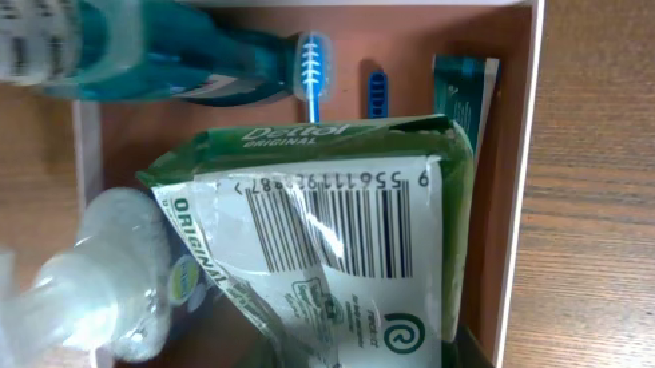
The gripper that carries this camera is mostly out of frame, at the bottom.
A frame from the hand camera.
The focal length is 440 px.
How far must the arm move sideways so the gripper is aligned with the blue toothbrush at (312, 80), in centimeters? Left 1.5 centimeters
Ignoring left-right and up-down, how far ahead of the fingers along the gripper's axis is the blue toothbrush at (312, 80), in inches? About 6.7 inches
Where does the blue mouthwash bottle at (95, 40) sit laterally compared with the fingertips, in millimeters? Left 76 millimeters
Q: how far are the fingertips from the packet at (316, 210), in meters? About 0.045 meters
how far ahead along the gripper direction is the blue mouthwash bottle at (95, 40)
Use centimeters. About 7.0 centimeters
